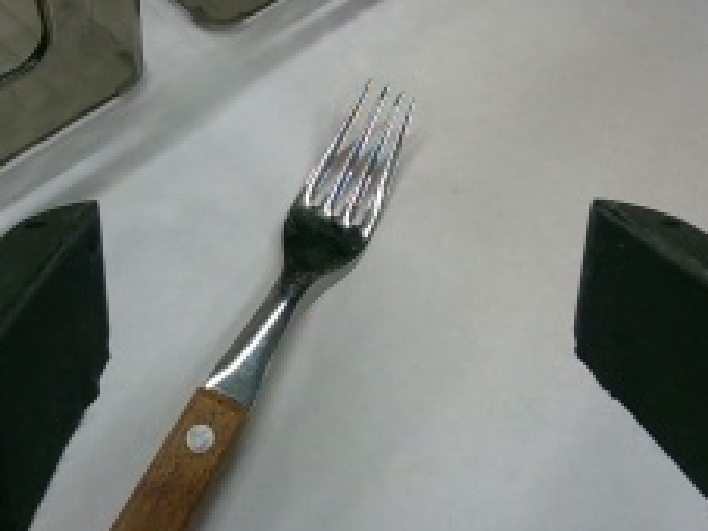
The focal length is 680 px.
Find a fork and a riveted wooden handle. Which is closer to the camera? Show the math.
Fork: at (332, 217), depth ≈ 19.5 cm
Riveted wooden handle: at (154, 520), depth ≈ 13.8 cm
Compare the depths: 13.8 < 19.5
Closer: riveted wooden handle
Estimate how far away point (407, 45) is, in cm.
24.3
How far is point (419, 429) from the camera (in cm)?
16.4
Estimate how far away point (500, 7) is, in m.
0.262
